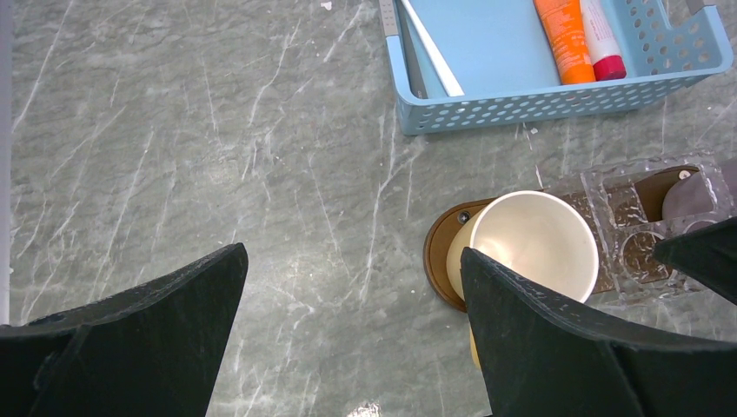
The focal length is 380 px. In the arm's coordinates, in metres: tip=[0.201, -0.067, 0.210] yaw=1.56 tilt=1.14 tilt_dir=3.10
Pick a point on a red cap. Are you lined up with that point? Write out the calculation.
Red cap: at (610, 69)
Spot straight below the gripper: (344, 283)
Gap right in the picture: about 0.258 m
Gap up in the picture: about 0.211 m
Picture right, in the arm's axes = (cos(yaw), sin(yaw)) = (cos(1.56), sin(1.56)) = (0.011, 1.000)
Picture up, in the arm's axes = (-sin(yaw), cos(yaw)) = (-1.000, 0.011)
Move = gap right * picture right + gap up * picture up = 0.258 * (0.011, 1.000) + 0.211 * (-1.000, 0.011) = (-0.208, 0.260) m
Target = tip + move = (0.201, -0.067) + (-0.208, 0.260) = (-0.007, 0.193) m
Distance to move = sqrt((-0.208)^2 + 0.260^2) = 0.333 m
Lined up (within 0.02 m)? 0.333 >= 0.02, so no
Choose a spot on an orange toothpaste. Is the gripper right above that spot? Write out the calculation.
Orange toothpaste: at (572, 56)
Spot straight below the gripper: (344, 283)
Gap right in the picture: about 0.222 m
Gap up in the picture: about 0.225 m
Picture right, in the arm's axes = (cos(yaw), sin(yaw)) = (cos(1.56), sin(1.56)) = (0.011, 1.000)
Picture up, in the arm's axes = (-sin(yaw), cos(yaw)) = (-1.000, 0.011)
Move = gap right * picture right + gap up * picture up = 0.222 * (0.011, 1.000) + 0.225 * (-1.000, 0.011) = (-0.223, 0.224) m
Target = tip + move = (0.201, -0.067) + (-0.223, 0.224) = (-0.022, 0.157) m
Distance to move = sqrt((-0.223)^2 + 0.224^2) = 0.316 m
Lined up (within 0.02 m)? 0.316 >= 0.02, so no
